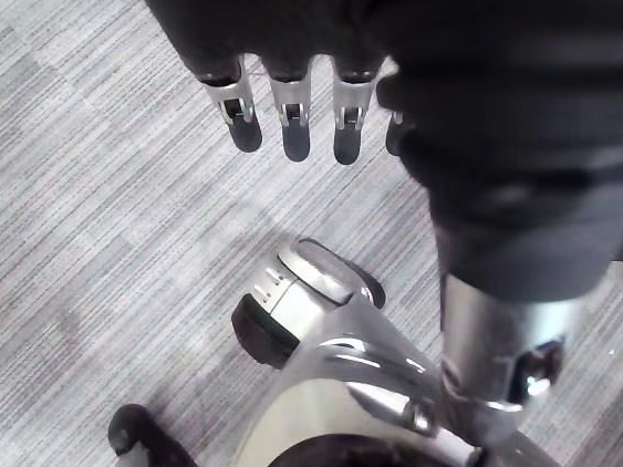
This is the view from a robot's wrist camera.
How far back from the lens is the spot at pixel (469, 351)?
8.9 cm
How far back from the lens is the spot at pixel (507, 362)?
8.5 cm
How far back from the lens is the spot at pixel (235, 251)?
57.9 cm
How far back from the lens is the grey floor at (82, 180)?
57.0 cm
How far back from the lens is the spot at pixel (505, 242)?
6.8 cm
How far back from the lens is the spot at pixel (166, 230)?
57.5 cm
